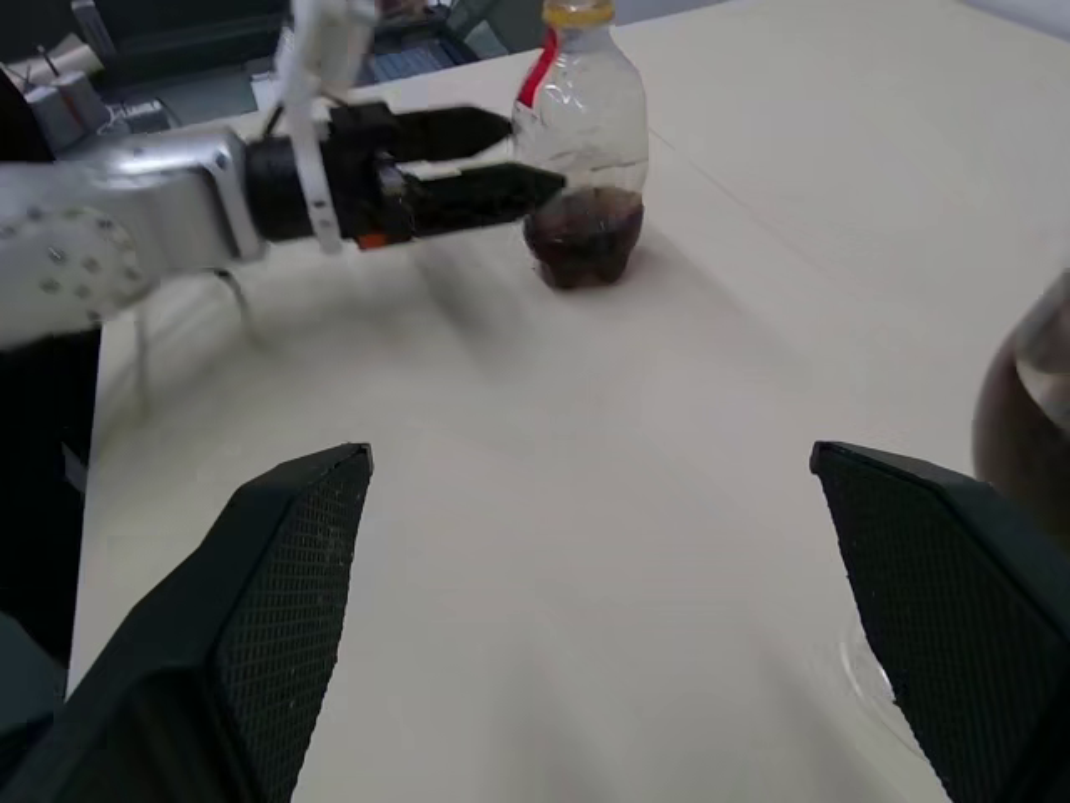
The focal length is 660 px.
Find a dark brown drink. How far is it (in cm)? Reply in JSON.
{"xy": [580, 238], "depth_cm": 35.5}
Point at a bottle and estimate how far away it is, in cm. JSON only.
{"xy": [580, 104], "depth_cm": 31.9}
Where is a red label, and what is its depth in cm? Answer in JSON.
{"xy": [537, 76], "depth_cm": 31.9}
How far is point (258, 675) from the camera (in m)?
0.06
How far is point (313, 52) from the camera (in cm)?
25.1
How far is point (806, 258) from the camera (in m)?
0.38
